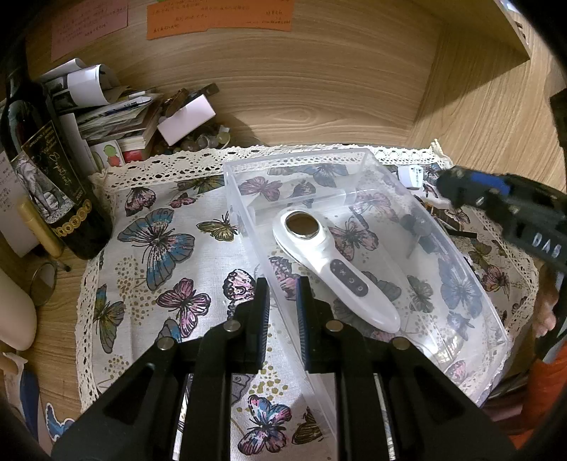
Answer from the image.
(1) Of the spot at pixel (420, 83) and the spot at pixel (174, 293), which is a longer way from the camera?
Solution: The spot at pixel (420, 83).
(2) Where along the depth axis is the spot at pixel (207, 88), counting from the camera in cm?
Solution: About 25 cm.
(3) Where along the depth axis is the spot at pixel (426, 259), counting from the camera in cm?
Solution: About 20 cm.
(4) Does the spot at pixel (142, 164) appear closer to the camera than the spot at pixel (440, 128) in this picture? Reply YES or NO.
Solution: YES.
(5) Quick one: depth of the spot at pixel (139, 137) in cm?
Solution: About 19 cm.
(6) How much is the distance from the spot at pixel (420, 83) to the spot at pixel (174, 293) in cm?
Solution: About 56 cm.
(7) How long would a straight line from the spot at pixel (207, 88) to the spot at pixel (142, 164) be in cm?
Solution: About 14 cm.
